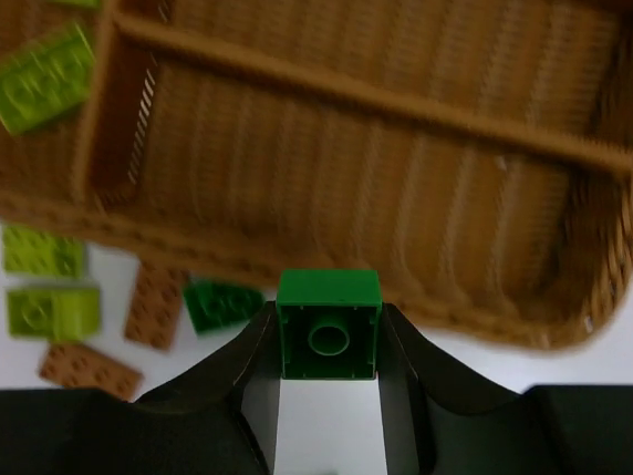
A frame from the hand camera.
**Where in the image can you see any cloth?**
Not in frame

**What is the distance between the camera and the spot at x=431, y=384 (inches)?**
3.0 in

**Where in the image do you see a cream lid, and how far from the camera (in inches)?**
Not in this picture

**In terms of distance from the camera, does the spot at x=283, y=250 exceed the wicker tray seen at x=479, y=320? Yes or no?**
Yes

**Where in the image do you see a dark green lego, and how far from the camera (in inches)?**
x=328, y=324, 5.1 in

